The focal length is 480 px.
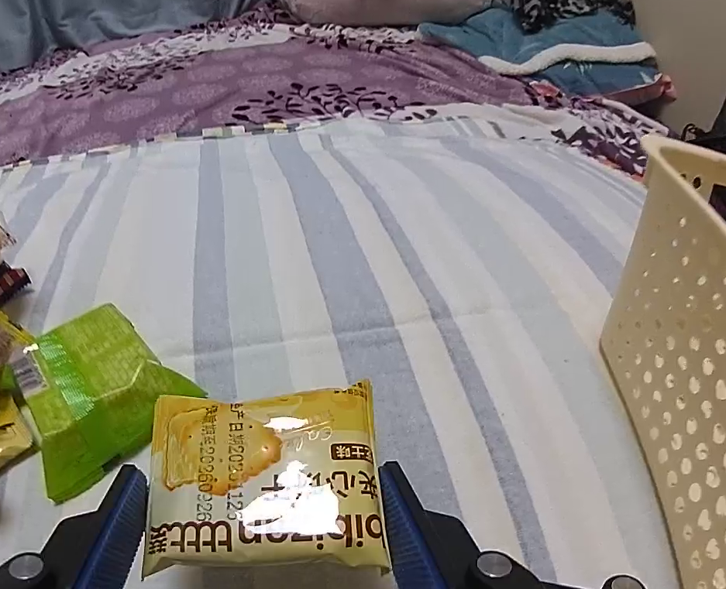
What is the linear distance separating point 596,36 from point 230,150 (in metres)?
0.991

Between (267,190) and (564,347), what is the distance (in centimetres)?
22.3

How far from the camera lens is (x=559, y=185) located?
372 millimetres

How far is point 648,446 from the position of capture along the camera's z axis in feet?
0.572

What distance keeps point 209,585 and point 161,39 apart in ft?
4.274

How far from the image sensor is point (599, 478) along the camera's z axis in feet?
0.556

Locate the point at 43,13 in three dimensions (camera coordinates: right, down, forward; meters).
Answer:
(-0.874, -0.892, 1.005)

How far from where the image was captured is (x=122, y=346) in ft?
0.573

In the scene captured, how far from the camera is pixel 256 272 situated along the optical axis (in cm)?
25.2

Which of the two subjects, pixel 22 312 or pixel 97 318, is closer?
pixel 97 318

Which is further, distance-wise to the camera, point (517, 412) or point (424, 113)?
point (424, 113)

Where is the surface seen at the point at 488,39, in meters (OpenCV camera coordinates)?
(0.343, -0.639, 1.051)

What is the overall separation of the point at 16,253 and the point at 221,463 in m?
0.263

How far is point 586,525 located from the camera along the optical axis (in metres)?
0.154

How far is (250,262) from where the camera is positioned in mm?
259

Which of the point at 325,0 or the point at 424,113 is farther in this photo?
the point at 325,0

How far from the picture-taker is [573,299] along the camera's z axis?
250mm

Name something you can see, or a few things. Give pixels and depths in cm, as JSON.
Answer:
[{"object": "biscuit packet", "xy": [263, 482], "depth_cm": 11.3}]
